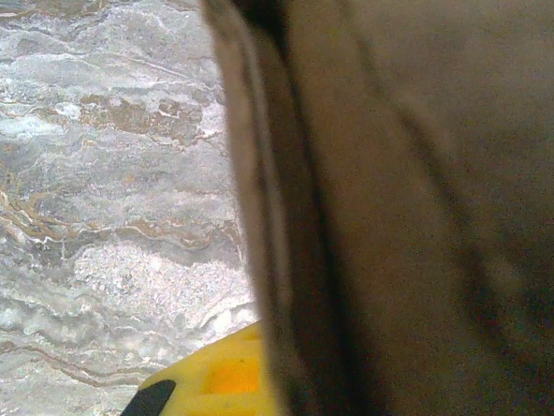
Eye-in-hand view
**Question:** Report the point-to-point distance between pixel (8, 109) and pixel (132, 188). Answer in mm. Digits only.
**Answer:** 97

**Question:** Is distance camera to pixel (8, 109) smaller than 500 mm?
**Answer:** yes

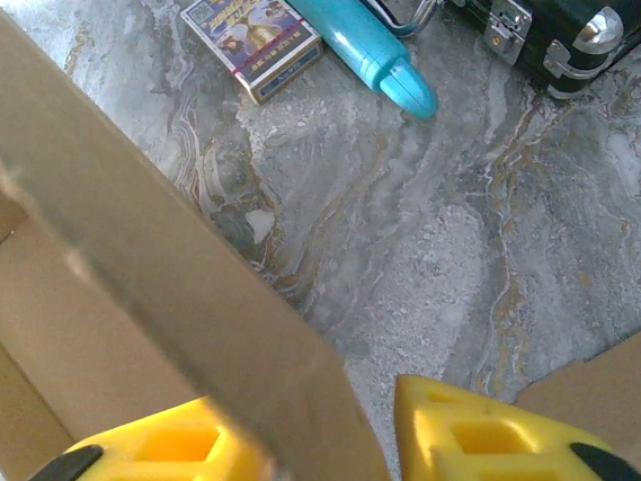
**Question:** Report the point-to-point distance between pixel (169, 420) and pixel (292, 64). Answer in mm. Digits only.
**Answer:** 260

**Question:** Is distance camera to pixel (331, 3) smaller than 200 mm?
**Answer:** no

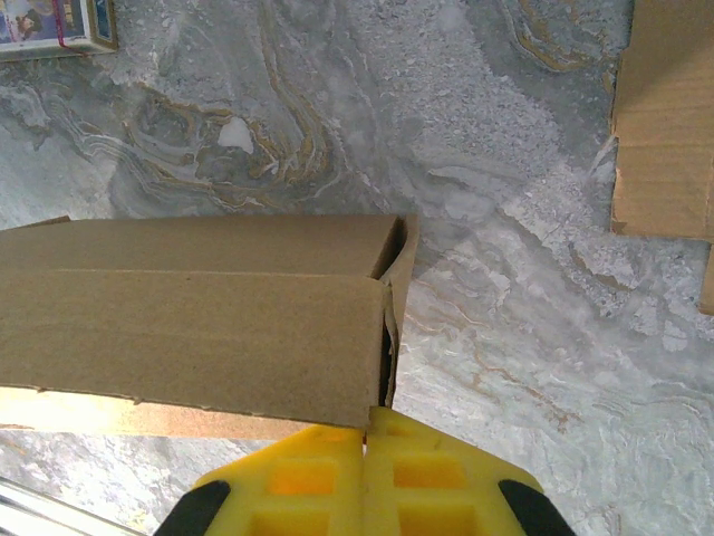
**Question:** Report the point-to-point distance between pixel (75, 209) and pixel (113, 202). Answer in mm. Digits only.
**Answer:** 29

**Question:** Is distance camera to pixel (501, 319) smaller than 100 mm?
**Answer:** no

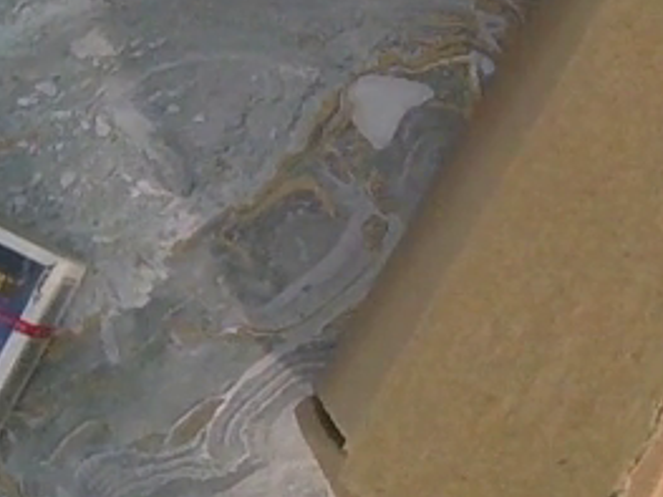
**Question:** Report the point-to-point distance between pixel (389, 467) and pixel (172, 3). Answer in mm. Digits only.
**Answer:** 191

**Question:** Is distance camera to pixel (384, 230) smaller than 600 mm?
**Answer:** yes

